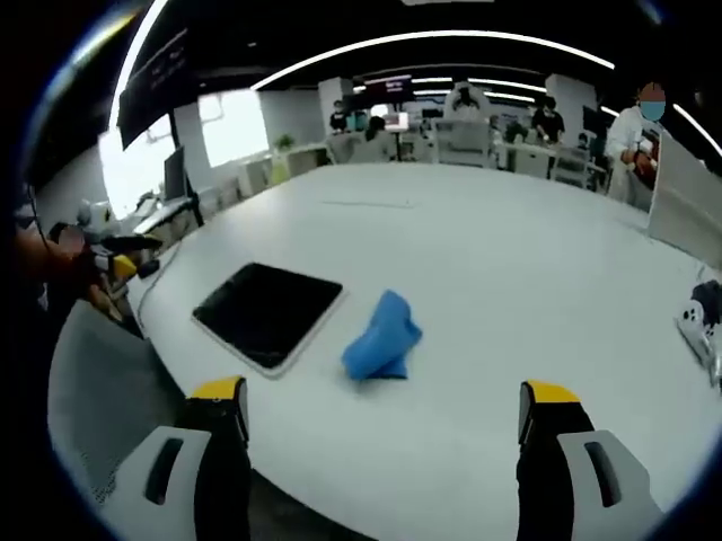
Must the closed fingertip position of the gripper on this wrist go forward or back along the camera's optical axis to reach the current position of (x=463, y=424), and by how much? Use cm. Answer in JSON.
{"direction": "forward", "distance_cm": 3.8}

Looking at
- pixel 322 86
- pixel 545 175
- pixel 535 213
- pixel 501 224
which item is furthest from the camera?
pixel 322 86

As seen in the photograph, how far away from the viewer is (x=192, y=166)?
3311 millimetres

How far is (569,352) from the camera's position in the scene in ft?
0.642

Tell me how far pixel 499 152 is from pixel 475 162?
94.0cm

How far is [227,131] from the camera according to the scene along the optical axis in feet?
12.143

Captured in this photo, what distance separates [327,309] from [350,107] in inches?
178.84

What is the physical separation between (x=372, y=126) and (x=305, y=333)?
2488mm

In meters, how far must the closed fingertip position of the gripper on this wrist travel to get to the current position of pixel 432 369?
0.110

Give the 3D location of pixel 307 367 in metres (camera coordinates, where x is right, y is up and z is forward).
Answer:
(-0.070, -0.098, 0.234)

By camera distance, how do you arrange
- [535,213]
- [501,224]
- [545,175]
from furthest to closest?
1. [545,175]
2. [535,213]
3. [501,224]

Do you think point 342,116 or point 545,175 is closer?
point 545,175

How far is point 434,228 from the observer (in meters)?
0.464

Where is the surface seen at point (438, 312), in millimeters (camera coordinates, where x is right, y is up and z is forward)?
(80, -45, 281)

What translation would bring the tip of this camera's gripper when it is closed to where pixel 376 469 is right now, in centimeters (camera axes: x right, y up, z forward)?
(-0.9, -9.9, 1.6)

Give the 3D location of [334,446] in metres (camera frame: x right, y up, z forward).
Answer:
(-0.033, -0.146, 0.162)

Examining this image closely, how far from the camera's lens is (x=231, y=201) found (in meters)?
4.297

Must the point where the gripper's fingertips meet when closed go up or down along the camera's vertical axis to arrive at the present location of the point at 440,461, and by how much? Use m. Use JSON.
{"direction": "down", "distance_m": 0.094}

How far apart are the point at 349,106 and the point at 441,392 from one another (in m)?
4.689

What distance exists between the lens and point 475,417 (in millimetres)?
169

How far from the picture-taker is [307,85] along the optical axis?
16.271 ft

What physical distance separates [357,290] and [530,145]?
131.27 inches

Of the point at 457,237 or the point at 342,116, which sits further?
the point at 342,116

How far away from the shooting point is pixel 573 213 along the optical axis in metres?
0.509

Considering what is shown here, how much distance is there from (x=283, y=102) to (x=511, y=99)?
569.9cm

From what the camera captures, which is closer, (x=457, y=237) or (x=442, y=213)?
(x=457, y=237)

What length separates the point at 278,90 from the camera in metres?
4.364
